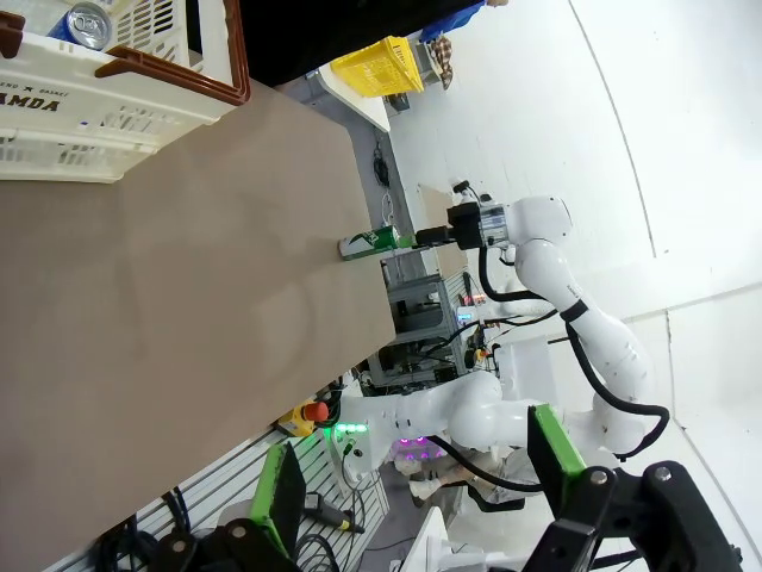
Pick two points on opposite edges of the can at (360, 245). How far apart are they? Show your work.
Physical size: about 13.9 cm
Edges: (339, 251), (399, 235)
Size in the image = sqrt((399 - 339)^2 + (251 - 235)^2) = 62 px
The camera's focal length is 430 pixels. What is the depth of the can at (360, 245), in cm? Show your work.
Distance = focal length * physical size / size in the image = 430 * 13.9 / 62 = 96.4 cm
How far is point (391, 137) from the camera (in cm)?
469.6
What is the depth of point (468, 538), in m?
3.137
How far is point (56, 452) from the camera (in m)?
0.287
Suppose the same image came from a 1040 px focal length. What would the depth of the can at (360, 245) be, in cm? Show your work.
Distance = focal length * physical size / size in the image = 1040 * 13.9 / 62 = 233.2 cm
